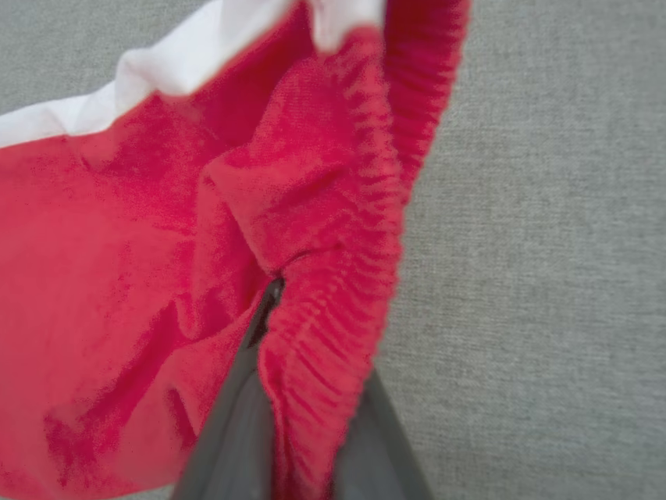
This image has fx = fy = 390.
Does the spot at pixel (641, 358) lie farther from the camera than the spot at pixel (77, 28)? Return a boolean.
False
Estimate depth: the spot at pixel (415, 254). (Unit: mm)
140 millimetres, roughly.
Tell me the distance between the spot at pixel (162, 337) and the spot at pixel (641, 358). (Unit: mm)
It's about 156 millimetres.
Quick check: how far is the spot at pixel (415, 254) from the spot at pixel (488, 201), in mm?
Roughly 31 millimetres.
